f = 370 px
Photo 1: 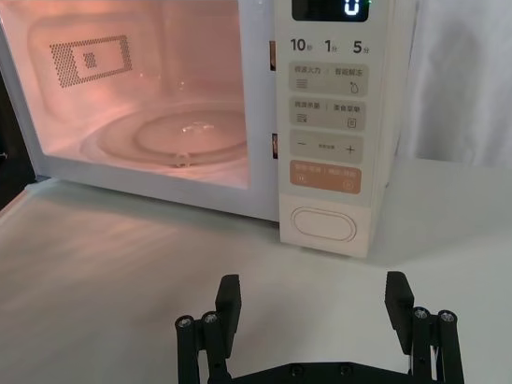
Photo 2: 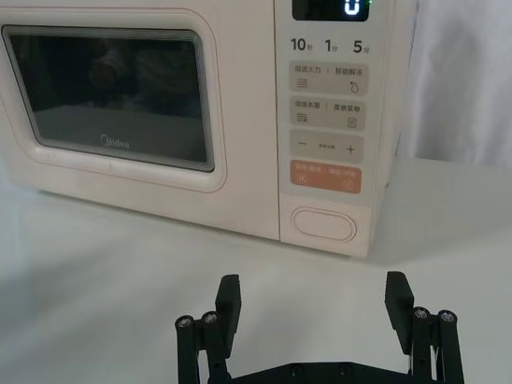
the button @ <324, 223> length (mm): 56
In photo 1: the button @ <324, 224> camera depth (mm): 315
